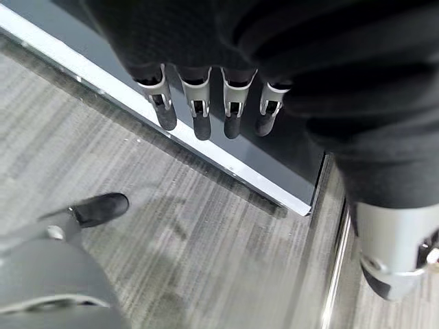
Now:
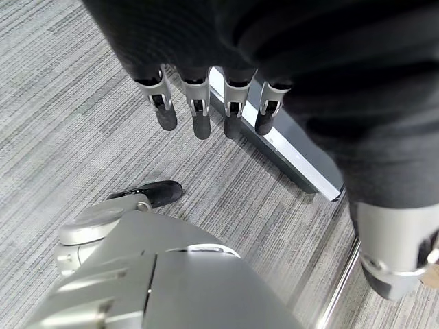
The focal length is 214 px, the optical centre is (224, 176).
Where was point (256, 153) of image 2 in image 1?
[222, 176]
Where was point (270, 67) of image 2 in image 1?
on the gripper
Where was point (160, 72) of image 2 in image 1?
on the gripper
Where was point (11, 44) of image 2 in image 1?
out of view
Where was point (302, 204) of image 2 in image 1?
[278, 219]
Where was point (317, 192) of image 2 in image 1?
[288, 208]
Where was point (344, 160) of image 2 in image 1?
on the gripper
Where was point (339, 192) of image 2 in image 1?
[310, 207]
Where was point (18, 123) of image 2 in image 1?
out of view
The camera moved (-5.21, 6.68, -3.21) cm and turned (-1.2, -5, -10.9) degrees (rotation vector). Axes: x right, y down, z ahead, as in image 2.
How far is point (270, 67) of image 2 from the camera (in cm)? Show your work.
Match in image 1: it moves with the camera, so can't triangulate
Depth by eye ≈ 6.0 cm
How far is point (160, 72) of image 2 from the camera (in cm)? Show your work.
Match in image 1: it moves with the camera, so can't triangulate
Depth by eye ≈ 10.6 cm
